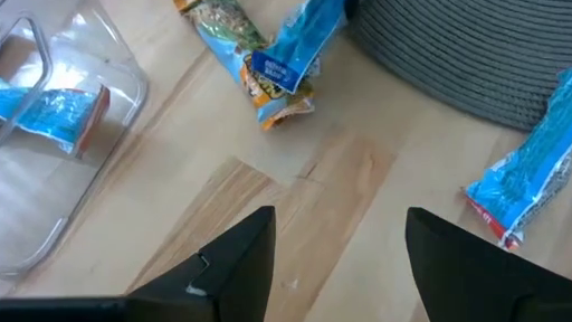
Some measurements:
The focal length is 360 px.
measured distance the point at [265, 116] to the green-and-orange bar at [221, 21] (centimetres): 7.3
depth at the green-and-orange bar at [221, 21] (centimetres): 23.1
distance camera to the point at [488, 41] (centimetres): 21.9
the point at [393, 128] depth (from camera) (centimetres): 20.8
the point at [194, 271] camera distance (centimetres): 6.8
